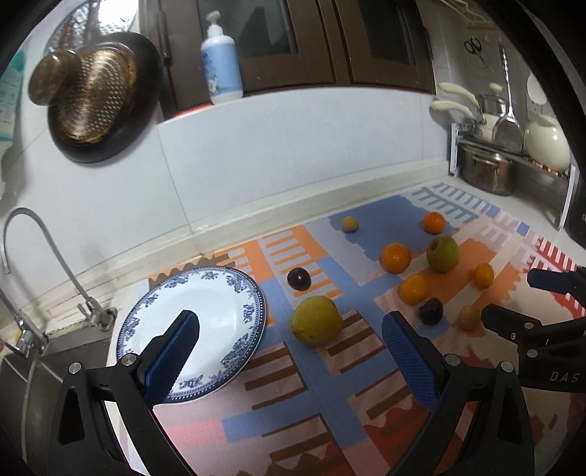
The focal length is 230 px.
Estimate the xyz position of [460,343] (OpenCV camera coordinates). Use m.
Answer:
(0.176, 0.098, 0.169)

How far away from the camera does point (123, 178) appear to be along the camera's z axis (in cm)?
28.8

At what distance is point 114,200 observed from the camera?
0.296 metres

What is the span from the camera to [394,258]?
261 millimetres

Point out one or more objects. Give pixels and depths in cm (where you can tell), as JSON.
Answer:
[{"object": "yellow pear", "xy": [316, 325], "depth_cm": 19.3}, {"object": "soap bottle", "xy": [220, 59]}, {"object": "patterned mat", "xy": [293, 420], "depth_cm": 15.1}, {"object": "tap", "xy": [55, 251]}, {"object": "blue-rimmed white plate", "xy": [220, 289], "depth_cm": 30.1}, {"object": "green apple", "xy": [442, 253], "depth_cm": 23.7}]

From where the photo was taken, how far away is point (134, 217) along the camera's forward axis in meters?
0.327

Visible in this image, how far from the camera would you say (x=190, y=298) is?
29.7 centimetres

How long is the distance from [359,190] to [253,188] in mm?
228

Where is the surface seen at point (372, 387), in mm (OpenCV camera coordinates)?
(73, 124, 163)

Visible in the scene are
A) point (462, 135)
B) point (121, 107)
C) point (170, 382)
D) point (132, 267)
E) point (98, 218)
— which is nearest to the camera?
point (170, 382)

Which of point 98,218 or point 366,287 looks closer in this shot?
point 366,287

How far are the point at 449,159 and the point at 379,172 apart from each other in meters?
0.295

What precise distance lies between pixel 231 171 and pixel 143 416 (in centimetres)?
37.3

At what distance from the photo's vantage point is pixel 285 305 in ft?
0.877

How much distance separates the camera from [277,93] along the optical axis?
31.8cm

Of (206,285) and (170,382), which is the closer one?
(170,382)

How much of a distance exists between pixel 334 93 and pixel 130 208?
427mm

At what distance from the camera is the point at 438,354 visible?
0.067 m
